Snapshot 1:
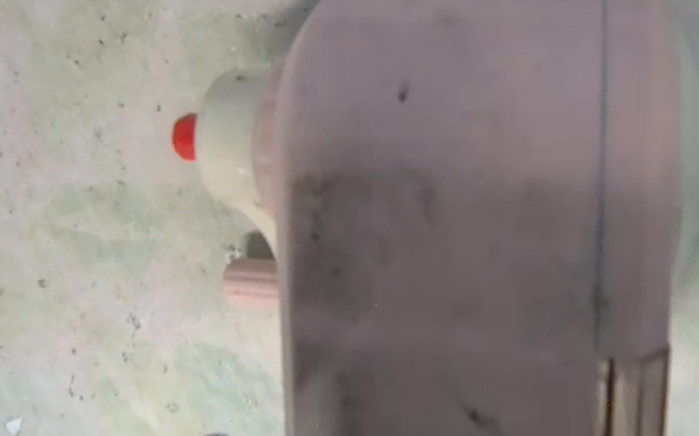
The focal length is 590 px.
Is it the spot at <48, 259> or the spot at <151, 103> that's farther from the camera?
spot at <48, 259>
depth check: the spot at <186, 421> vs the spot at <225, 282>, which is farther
spot at <186, 421>
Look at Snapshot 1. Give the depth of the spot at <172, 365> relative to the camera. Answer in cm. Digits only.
18.1
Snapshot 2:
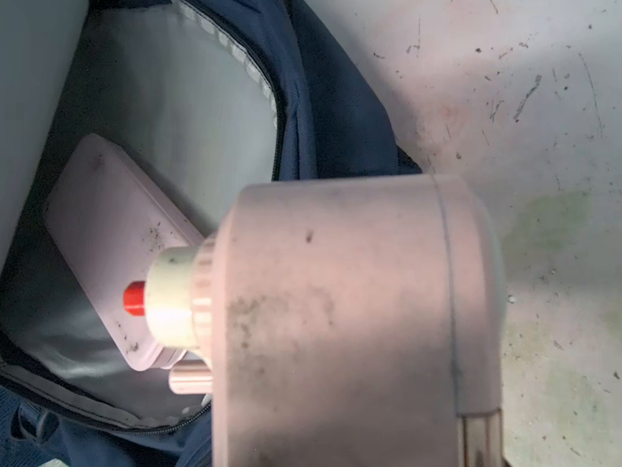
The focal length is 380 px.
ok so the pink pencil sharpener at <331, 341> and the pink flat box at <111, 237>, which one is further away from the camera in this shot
pink flat box
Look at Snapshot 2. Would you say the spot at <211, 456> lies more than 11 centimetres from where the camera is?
Yep
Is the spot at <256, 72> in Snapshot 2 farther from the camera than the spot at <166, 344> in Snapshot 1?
Yep
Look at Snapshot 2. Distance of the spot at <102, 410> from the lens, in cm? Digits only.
24.9
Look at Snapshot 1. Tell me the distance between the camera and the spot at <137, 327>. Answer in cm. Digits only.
18.1
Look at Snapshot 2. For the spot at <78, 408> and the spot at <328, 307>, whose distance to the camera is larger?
spot at <78, 408>
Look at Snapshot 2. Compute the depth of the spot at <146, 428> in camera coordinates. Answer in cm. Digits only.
23.0
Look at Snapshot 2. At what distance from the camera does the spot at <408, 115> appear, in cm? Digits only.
25.5
